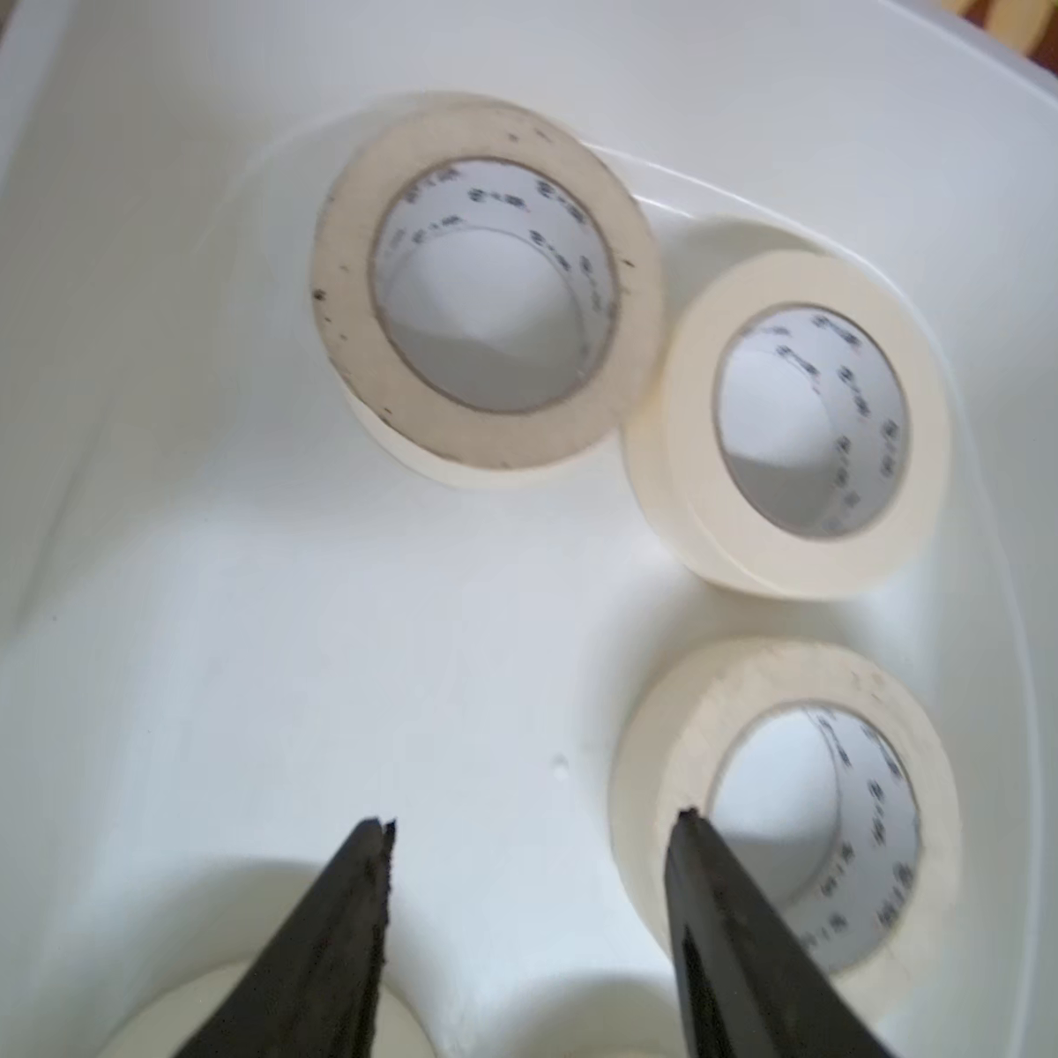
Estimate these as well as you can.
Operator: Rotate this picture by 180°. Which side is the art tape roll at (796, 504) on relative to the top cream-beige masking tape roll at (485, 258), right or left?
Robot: left
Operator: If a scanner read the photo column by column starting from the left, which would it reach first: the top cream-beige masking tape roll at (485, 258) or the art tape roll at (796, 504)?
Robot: the top cream-beige masking tape roll
